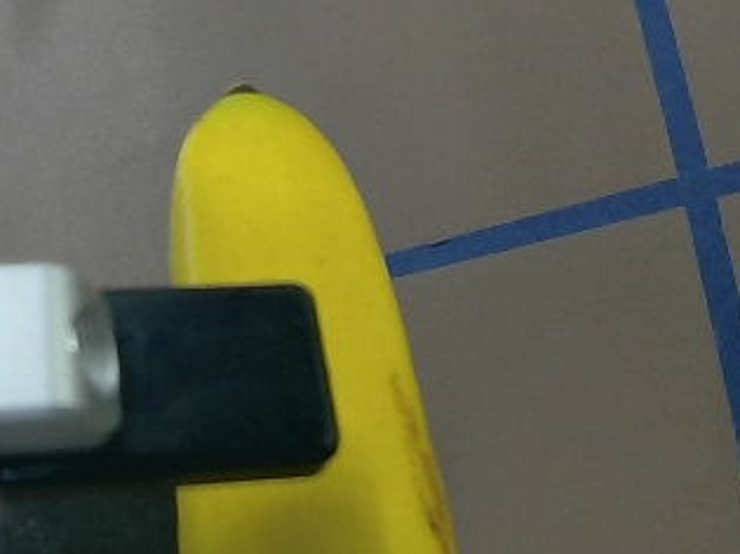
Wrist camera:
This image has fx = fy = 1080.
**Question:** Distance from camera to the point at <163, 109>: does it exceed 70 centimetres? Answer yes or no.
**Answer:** No

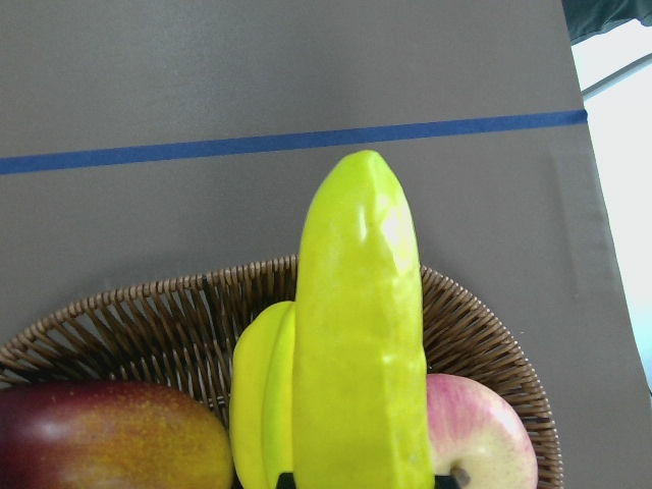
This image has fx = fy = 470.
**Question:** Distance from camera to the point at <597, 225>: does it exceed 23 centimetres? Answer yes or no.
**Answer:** Yes

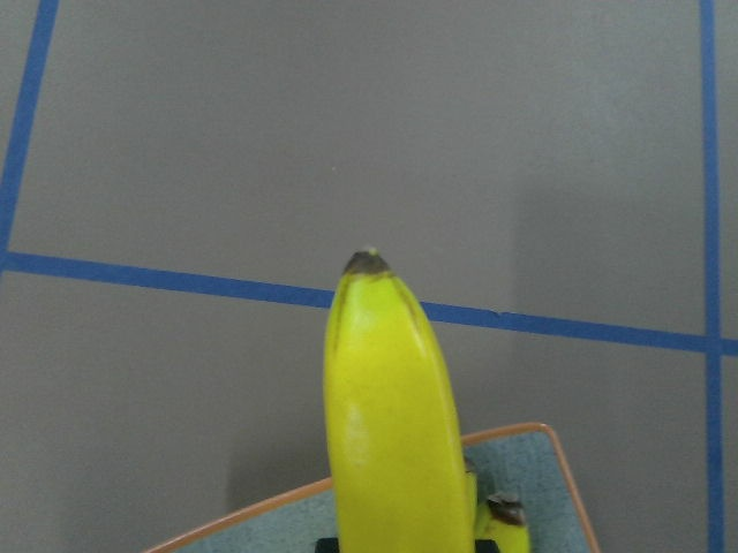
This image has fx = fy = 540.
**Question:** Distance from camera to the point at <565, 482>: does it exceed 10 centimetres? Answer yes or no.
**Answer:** Yes

